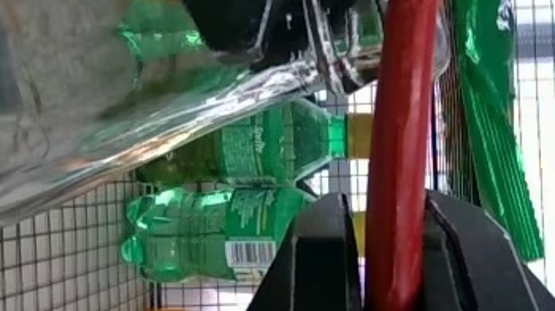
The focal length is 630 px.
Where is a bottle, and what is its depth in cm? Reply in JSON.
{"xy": [222, 234], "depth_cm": 39.8}
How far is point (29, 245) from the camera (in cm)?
30.2
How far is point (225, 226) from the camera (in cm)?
39.8
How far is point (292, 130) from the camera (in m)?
0.404
